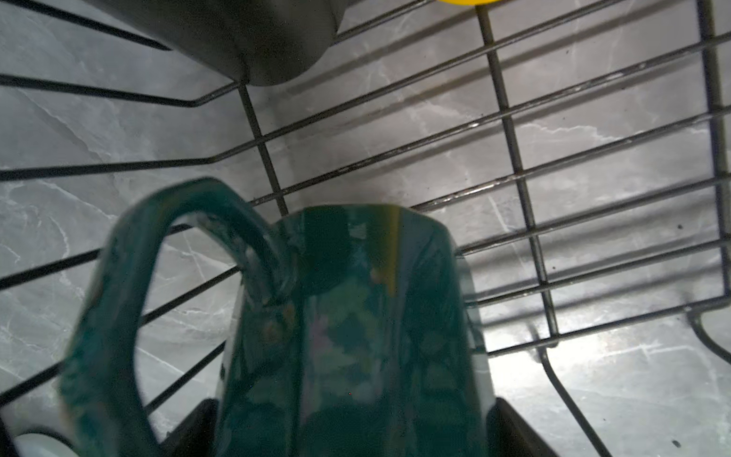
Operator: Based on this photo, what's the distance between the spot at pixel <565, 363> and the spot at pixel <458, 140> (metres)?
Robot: roughly 0.131 metres
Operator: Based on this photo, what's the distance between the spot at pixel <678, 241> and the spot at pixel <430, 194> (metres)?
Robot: roughly 0.124 metres
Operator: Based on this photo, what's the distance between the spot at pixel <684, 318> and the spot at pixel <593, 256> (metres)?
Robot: roughly 0.058 metres
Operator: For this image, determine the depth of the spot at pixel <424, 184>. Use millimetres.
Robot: The spot at pixel <424, 184> sits about 165 millimetres away.
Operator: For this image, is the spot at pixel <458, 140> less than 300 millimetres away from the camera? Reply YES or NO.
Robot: YES
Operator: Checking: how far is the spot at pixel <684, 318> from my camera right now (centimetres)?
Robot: Around 16.9 centimetres.
